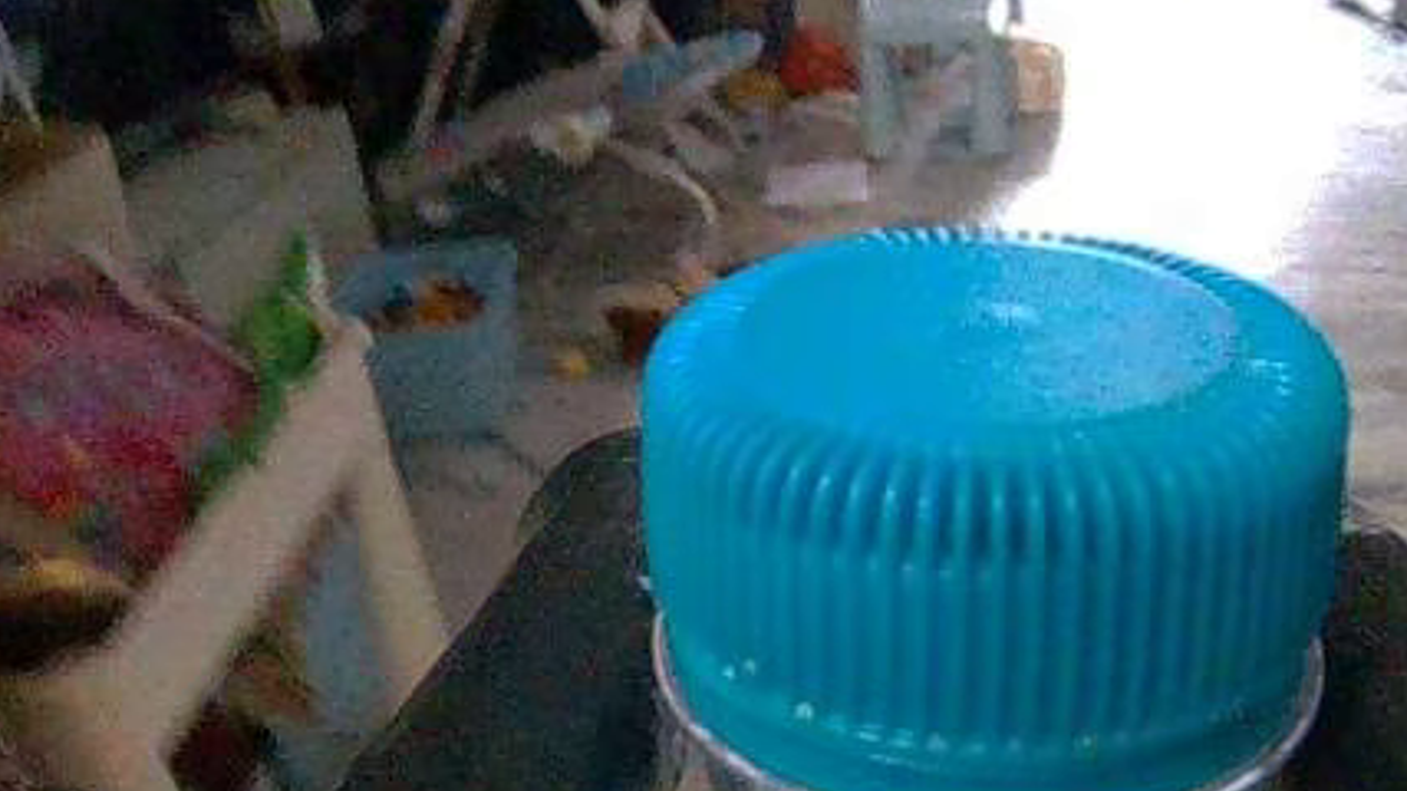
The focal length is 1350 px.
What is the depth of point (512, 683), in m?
0.068
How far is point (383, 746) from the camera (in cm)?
6.6
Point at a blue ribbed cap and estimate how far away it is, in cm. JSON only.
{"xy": [990, 496], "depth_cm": 5.7}
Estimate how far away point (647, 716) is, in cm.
6.8
